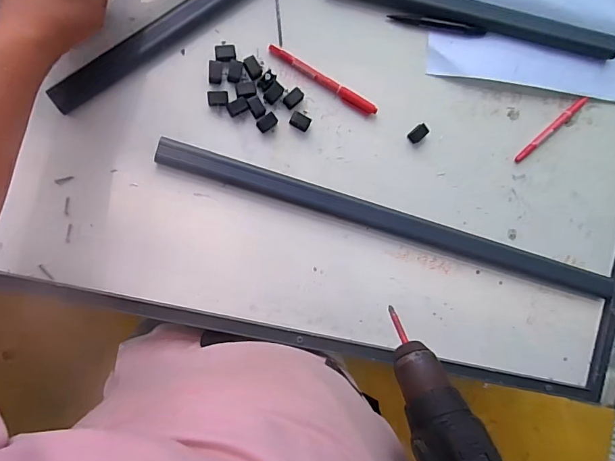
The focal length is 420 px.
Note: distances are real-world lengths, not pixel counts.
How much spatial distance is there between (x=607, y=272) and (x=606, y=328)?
0.075 meters

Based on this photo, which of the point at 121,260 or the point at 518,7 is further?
the point at 518,7

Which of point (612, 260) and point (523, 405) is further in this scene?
point (523, 405)

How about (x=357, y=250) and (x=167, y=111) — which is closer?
(x=167, y=111)

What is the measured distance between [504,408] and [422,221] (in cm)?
146.7

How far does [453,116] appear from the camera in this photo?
0.511 metres

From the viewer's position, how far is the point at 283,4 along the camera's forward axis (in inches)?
18.83

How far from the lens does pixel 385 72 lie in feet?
1.635

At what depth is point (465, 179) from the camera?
1.711 feet

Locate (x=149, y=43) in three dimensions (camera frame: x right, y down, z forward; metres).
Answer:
(-0.168, -0.199, 0.451)

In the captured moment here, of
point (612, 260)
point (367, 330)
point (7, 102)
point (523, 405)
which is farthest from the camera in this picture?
point (523, 405)

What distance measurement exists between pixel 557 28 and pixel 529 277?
31.4cm

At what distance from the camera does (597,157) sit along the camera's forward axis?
0.541 m

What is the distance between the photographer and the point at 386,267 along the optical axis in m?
0.513

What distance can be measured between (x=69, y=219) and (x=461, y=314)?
462 millimetres

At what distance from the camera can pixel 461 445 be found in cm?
29.6

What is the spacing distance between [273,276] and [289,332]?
6.7 cm

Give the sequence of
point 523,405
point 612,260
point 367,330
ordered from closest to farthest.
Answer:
point 367,330 → point 612,260 → point 523,405

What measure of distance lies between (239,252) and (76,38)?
255mm

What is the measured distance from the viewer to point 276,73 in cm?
47.4

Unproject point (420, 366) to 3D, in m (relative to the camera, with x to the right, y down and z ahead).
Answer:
(0.092, 0.112, 0.347)

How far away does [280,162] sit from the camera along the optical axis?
0.488m

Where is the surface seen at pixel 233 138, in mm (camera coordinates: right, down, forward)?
(-83, -103, 472)
